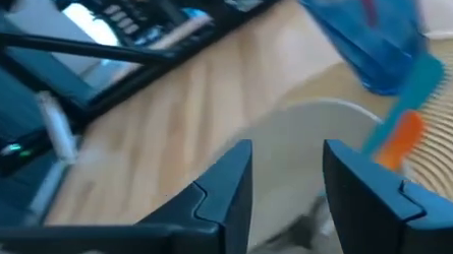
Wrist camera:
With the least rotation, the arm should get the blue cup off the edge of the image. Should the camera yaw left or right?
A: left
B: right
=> A: left
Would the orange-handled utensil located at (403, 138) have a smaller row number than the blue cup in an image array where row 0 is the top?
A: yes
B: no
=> B: no
